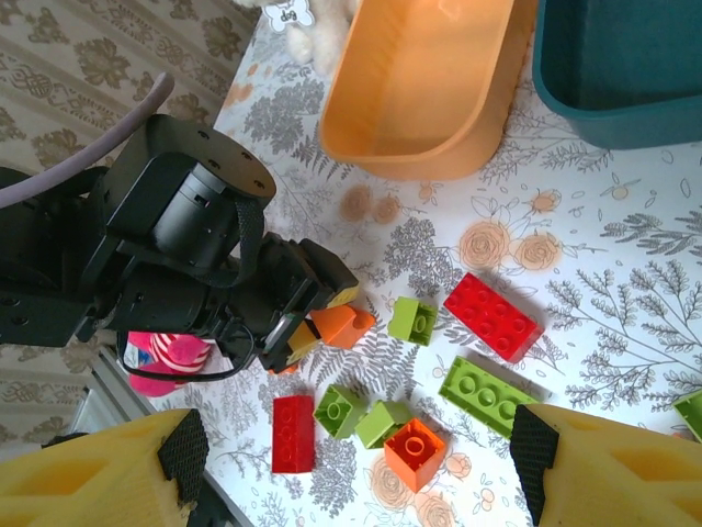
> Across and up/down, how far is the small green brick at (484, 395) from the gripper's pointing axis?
right: 0.090 meters / down: 0.135 meters
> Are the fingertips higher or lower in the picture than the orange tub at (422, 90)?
lower
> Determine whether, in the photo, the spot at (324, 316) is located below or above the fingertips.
above
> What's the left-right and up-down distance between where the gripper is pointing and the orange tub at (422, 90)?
right: 0.068 meters / up: 0.048 meters
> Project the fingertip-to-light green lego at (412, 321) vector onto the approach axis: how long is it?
0.200 meters
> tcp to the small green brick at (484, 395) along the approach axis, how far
0.158 meters
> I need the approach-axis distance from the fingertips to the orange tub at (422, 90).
0.376 meters
